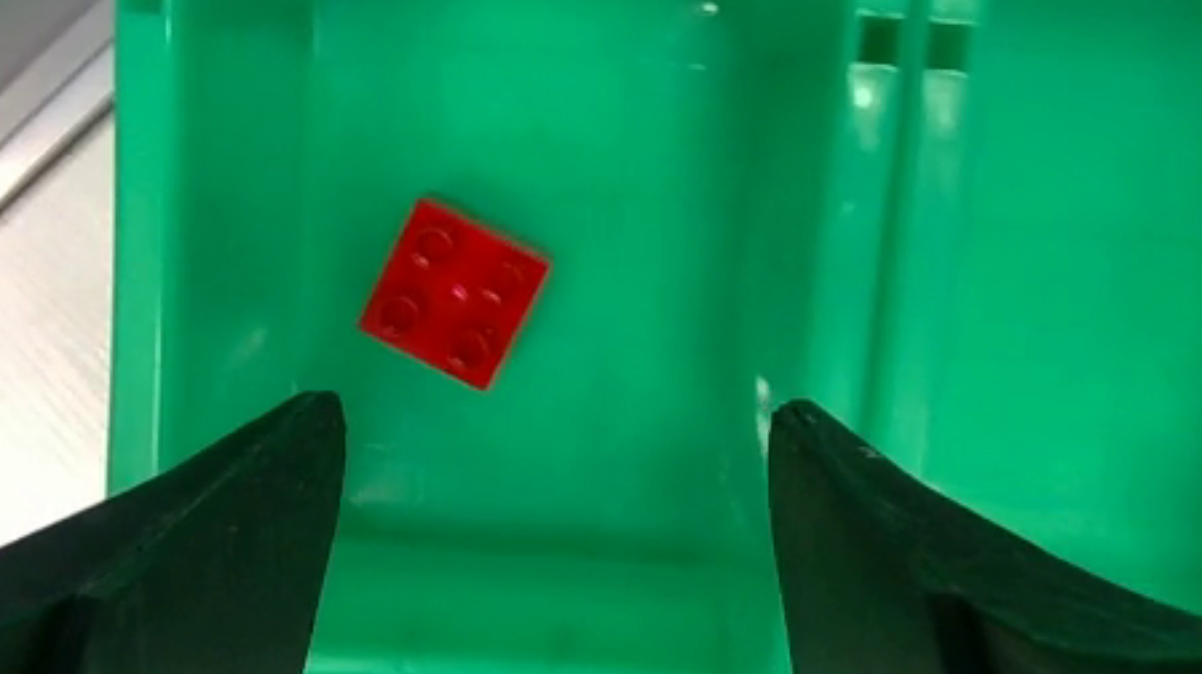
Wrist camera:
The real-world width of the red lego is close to 3 centimetres.
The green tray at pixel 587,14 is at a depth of 23 centimetres.
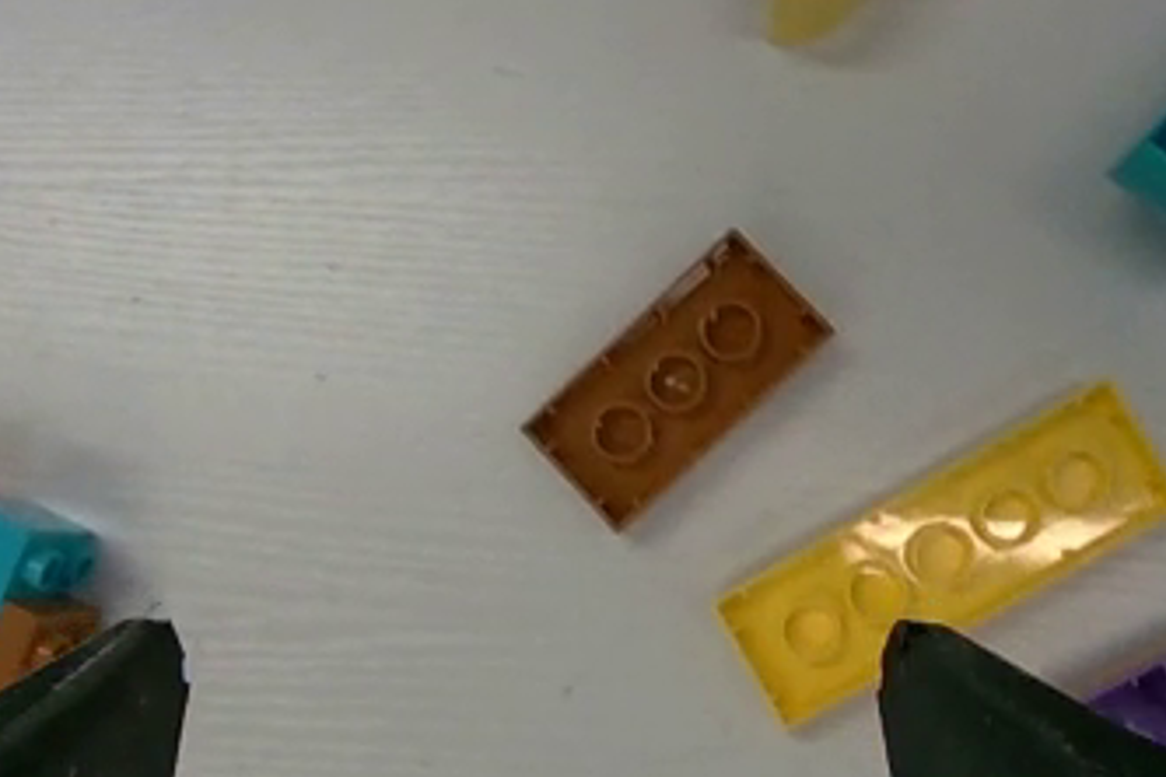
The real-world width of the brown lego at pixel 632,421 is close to 3 centimetres.
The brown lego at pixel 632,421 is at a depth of 30 centimetres.
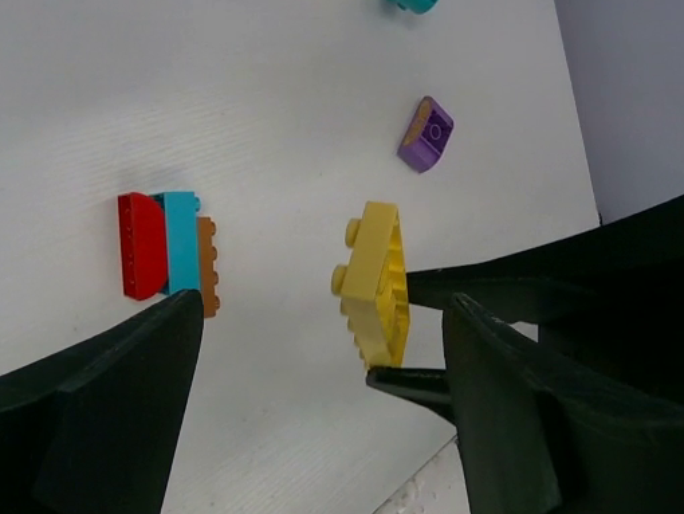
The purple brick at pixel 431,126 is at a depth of 45 centimetres.
